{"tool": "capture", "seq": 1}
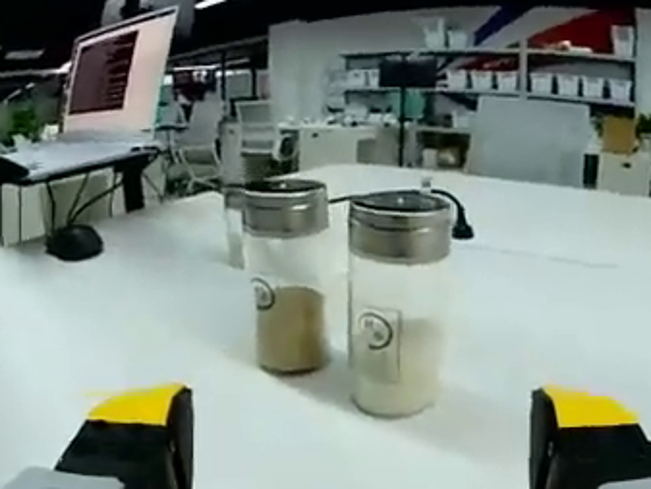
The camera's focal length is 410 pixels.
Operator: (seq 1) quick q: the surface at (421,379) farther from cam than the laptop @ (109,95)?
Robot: no
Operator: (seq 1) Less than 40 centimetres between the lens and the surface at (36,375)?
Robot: yes
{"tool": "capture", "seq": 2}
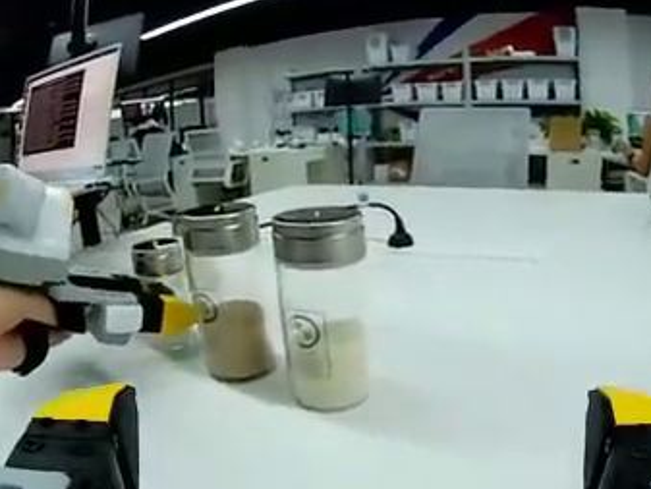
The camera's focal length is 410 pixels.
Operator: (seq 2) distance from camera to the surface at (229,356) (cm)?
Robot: About 28.0 centimetres from the camera.
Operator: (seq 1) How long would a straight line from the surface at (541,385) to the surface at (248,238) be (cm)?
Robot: 21.4 centimetres or so.
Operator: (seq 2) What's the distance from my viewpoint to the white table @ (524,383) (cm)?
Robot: About 24.6 centimetres.
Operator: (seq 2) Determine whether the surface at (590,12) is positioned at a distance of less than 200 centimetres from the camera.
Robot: no
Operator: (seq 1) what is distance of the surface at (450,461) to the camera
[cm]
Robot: 18.5 centimetres from the camera.
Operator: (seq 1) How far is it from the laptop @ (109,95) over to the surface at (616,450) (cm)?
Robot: Straight line: 82.8 centimetres.
